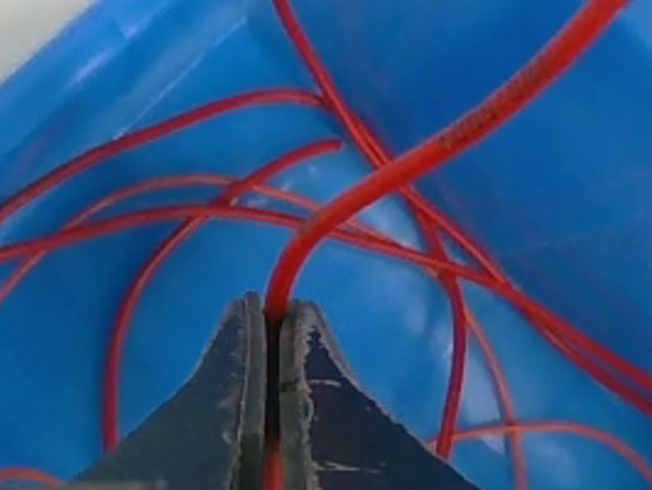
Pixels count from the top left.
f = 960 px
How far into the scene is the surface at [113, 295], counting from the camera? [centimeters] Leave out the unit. 23.2
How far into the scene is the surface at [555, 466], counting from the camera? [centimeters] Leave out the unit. 26.0
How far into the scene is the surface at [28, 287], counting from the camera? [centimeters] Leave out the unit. 22.5
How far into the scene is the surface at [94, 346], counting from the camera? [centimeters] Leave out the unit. 22.9
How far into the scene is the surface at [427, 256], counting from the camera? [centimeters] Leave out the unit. 25.3
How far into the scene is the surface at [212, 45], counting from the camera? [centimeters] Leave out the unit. 23.8
